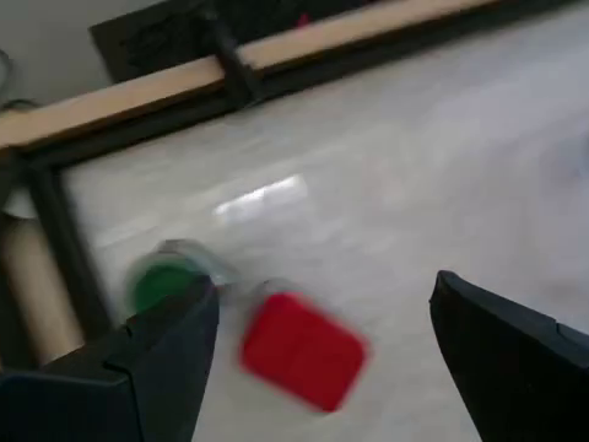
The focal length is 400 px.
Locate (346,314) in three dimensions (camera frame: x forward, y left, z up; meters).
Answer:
(0.307, -0.040, -0.073)

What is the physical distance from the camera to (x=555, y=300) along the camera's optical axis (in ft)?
1.07

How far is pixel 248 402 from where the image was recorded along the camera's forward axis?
0.29 meters

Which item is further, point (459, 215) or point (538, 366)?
point (459, 215)

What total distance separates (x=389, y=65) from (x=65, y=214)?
0.881 feet

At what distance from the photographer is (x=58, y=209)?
0.881 feet

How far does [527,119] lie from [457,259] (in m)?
0.13

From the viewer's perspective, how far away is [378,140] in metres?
0.32

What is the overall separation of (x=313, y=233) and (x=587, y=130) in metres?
0.25

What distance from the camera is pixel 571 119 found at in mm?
336

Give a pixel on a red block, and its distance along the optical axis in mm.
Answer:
[302,350], 217 mm

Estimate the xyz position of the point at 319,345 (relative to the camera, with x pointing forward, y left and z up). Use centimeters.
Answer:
(21.9, -1.4, -6.9)

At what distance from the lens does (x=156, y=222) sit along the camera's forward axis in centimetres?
29.2

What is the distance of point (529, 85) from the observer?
13.13 inches

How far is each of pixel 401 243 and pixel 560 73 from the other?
0.20m

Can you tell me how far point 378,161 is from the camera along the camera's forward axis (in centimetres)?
31.6

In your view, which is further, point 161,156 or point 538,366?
point 161,156

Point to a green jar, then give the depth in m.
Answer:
(163, 283), 0.178 m
